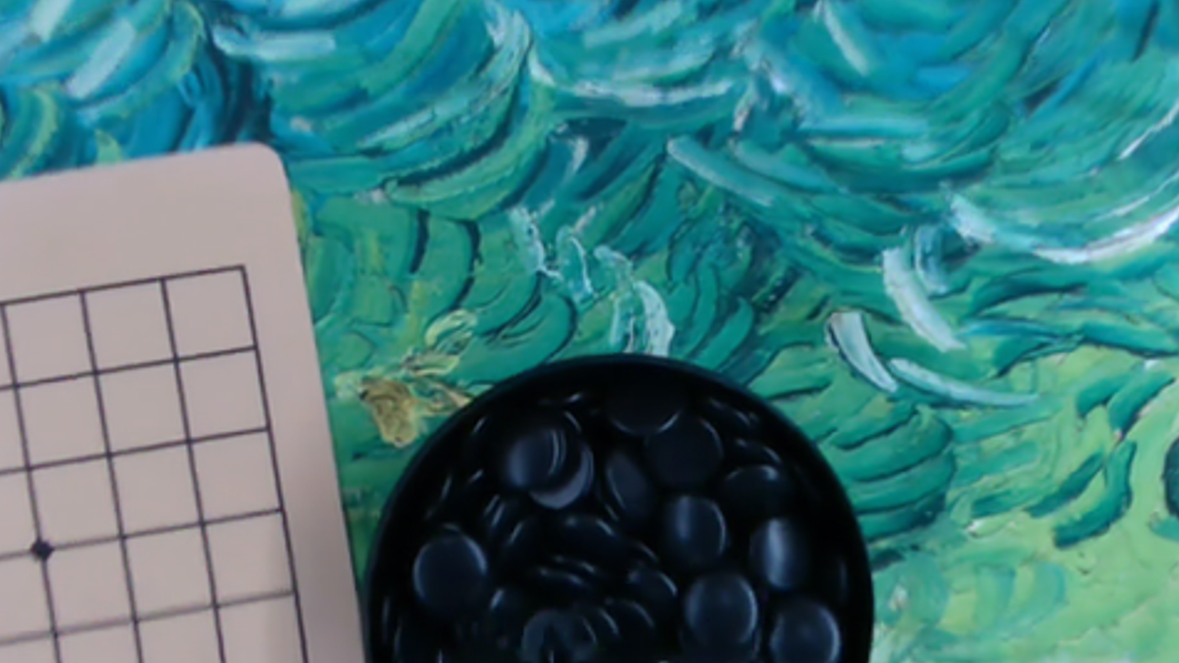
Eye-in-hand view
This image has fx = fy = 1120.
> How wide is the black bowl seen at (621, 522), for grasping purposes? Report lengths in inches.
3.1 inches
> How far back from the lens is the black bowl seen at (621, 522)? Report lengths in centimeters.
29.5 centimeters
